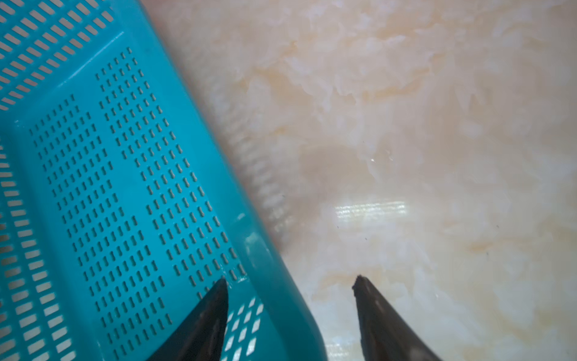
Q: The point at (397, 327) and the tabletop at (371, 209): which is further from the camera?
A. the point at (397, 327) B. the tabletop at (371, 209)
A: B
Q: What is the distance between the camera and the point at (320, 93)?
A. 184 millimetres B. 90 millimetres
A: A
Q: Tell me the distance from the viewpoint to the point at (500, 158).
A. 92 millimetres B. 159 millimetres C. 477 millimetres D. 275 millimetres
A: B
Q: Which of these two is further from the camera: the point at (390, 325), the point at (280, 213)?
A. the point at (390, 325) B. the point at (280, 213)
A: B
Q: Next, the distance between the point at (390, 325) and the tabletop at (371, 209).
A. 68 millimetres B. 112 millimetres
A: B
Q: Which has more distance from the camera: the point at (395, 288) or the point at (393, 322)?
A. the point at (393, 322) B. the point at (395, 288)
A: B
